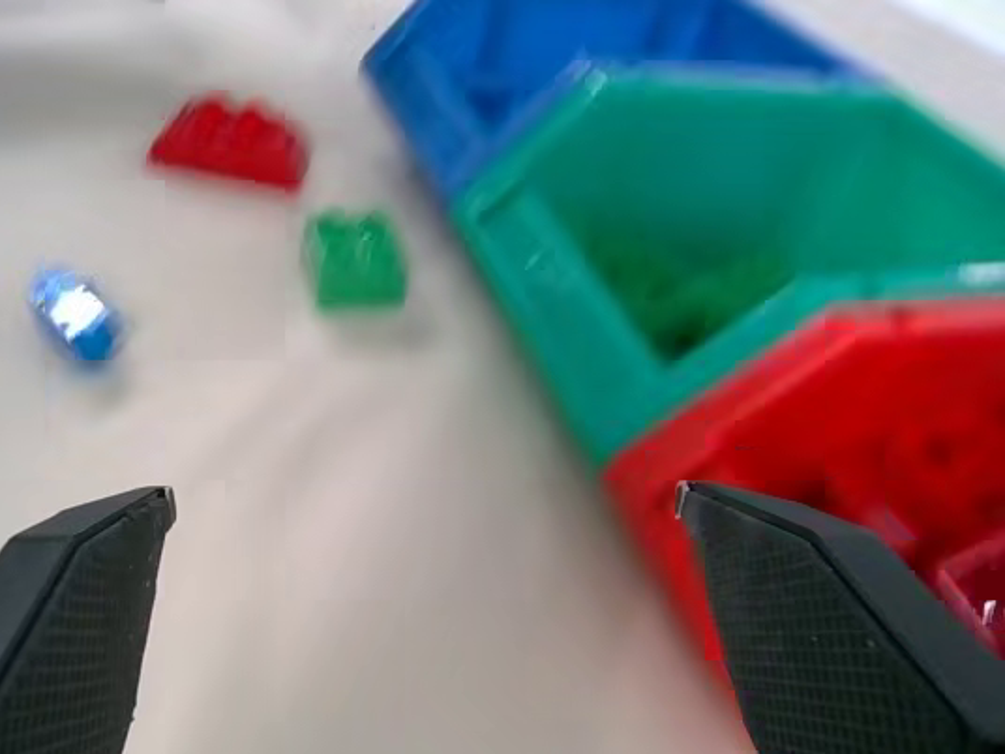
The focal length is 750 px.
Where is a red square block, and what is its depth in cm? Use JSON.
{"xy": [224, 139], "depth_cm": 29.9}
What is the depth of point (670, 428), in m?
0.185
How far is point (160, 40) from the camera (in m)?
0.384
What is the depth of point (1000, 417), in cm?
20.6
